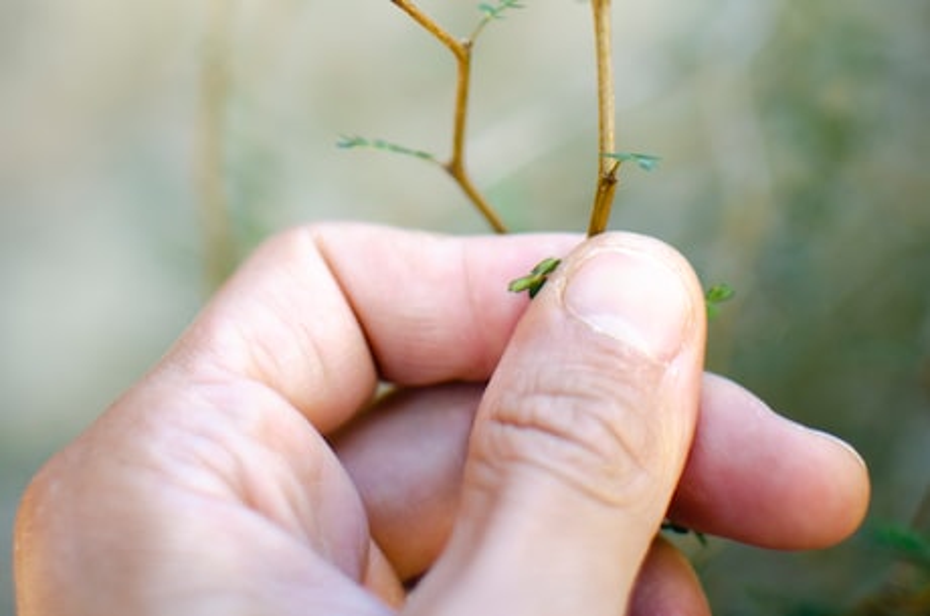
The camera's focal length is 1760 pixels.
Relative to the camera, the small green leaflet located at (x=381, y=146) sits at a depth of 20.8 cm.
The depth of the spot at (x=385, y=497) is 23.2 cm.
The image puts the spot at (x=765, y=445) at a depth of 21.5 cm.
